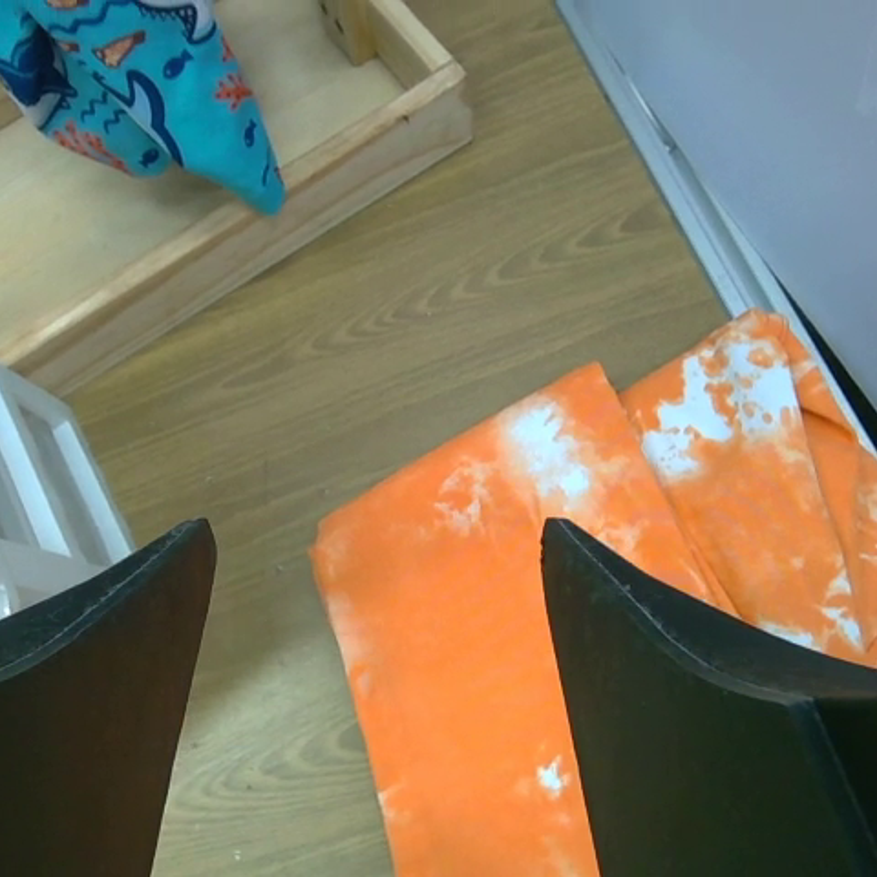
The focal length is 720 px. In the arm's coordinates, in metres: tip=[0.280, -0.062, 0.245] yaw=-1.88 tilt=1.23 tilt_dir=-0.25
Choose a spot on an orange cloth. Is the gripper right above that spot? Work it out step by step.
Orange cloth: at (724, 475)
Where the gripper would land: (455, 630)
Error right in the picture ≈ 0.127 m
Error up in the picture ≈ 0.065 m
Picture right, in the arm's axes = (cos(yaw), sin(yaw)) = (cos(-1.88), sin(-1.88)) = (-0.304, -0.953)
Picture up, in the arm's axes = (-sin(yaw), cos(yaw)) = (0.953, -0.304)
Move = error right · picture right + error up · picture up = 0.127 · (-0.304, -0.953) + 0.065 · (0.953, -0.304) = (0.023, -0.141) m
Target = tip + move = (0.280, -0.062) + (0.023, -0.141) = (0.303, -0.203) m
Distance to move = √(0.023² + (-0.141)²) = 0.143 m
Lined up (within 0.02 m)? 0.143 ≥ 0.02, so no
